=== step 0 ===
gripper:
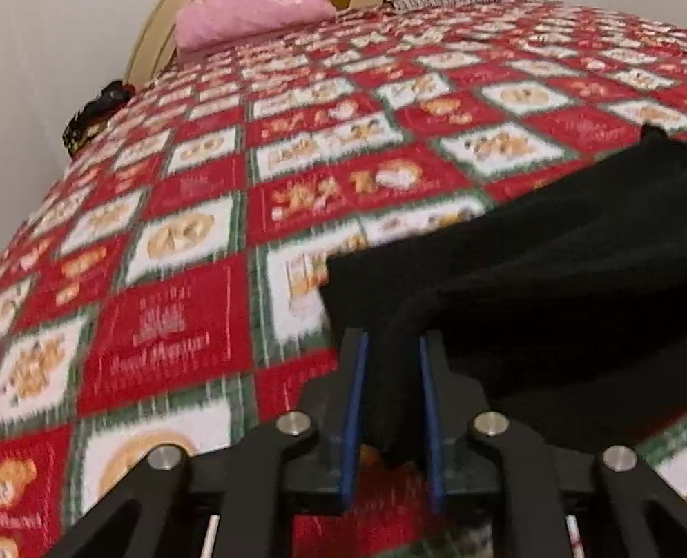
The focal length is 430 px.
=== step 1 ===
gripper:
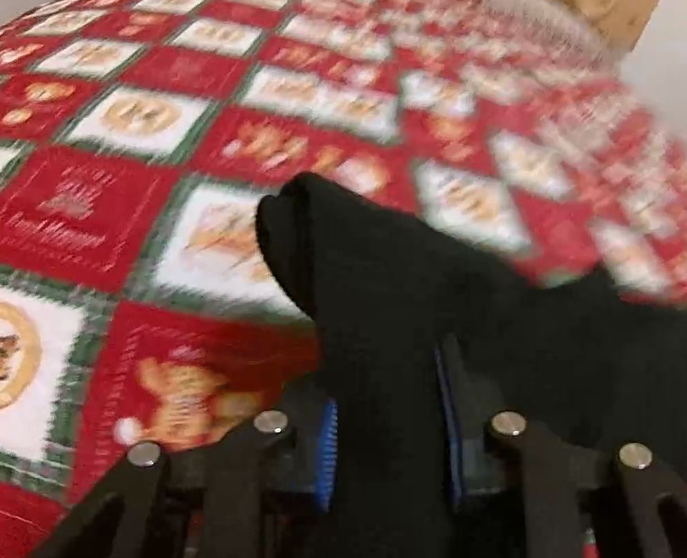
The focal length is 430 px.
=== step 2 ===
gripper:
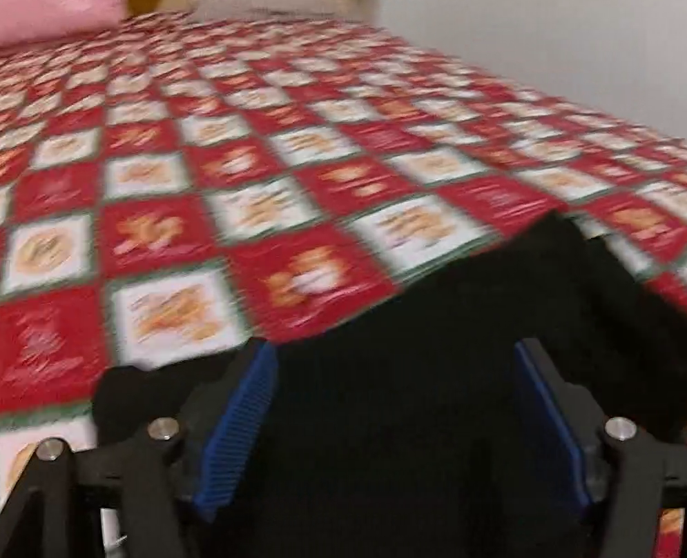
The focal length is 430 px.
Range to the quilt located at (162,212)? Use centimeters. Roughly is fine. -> Maybe 34 cm.
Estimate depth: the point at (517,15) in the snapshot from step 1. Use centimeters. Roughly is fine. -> Roughly 125 cm from the viewpoint.
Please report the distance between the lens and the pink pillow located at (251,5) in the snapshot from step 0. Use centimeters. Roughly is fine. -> The pink pillow located at (251,5) in the snapshot from step 0 sits about 121 cm away.
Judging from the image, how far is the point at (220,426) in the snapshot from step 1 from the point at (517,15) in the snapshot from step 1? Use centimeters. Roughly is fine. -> Best guess: 165 cm.
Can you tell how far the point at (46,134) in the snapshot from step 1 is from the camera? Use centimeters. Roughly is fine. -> 22 cm, roughly.
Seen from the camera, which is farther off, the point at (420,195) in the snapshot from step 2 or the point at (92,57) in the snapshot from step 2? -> The point at (92,57) in the snapshot from step 2, it's more distant.
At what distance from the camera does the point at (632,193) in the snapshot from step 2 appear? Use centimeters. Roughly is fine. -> Its depth is about 35 cm.
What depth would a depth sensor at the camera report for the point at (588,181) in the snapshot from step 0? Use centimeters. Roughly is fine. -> 21 cm from the camera.
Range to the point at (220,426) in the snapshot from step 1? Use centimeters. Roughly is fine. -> Estimated at 16 cm.
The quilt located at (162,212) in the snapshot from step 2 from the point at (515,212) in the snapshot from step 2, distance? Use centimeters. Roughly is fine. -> Estimated: 30 cm.
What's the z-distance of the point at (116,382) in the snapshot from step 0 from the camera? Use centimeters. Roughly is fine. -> It's roughly 19 cm from the lens.
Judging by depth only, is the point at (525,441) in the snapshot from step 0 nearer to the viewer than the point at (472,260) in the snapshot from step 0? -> yes
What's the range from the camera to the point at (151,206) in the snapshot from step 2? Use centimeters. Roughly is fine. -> The camera is 34 cm from the point at (151,206) in the snapshot from step 2.
